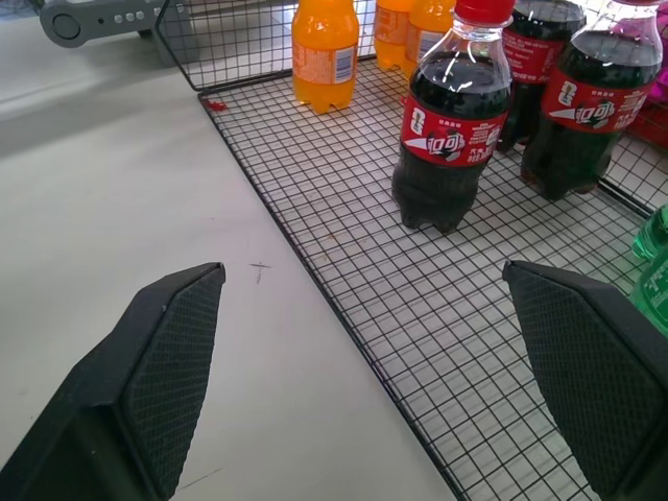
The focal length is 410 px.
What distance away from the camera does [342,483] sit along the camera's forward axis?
19.3 centimetres

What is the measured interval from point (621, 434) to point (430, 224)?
0.259 meters

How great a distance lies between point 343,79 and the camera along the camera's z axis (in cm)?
39.1

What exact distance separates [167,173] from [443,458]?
289 millimetres

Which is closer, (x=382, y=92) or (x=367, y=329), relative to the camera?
(x=367, y=329)

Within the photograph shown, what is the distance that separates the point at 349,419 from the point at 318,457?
0.024 m

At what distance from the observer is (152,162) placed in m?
0.354

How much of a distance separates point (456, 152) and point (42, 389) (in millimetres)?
270

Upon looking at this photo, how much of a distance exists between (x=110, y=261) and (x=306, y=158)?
7.05 inches

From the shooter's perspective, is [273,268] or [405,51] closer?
[273,268]

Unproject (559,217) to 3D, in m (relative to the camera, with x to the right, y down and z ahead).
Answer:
(0.181, -0.023, 0.322)

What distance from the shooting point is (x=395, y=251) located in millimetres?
297

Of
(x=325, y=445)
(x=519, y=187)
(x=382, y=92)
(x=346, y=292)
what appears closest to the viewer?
(x=325, y=445)

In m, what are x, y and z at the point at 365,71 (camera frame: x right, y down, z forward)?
(0.043, -0.203, 0.478)

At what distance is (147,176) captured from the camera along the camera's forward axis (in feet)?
1.118

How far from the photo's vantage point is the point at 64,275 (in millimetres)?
272

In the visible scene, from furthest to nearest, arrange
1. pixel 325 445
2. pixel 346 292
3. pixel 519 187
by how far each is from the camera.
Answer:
pixel 519 187
pixel 346 292
pixel 325 445

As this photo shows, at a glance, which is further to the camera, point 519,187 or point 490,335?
point 519,187

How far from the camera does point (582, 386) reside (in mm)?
72

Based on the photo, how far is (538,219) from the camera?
1.049 feet

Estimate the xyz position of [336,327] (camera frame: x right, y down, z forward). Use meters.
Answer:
(0.005, 0.048, 0.251)

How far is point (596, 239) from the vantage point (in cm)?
30.6

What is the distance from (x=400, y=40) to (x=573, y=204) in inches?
9.88
